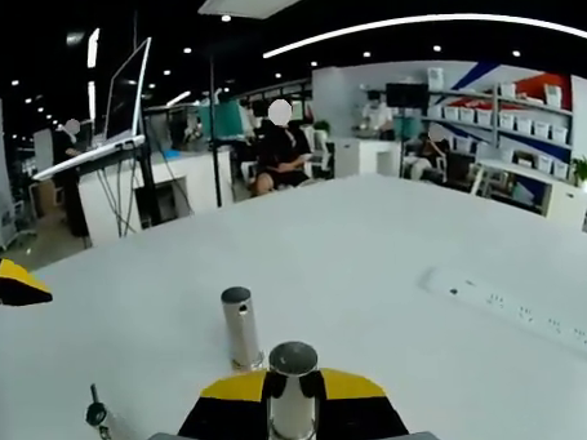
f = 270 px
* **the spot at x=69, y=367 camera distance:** 6.0 inches
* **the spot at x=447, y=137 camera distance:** 167.6 inches
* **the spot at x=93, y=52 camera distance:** 104.2 inches
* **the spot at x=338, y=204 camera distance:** 23.1 inches
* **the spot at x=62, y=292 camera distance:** 10.4 inches
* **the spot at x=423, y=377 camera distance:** 6.4 inches
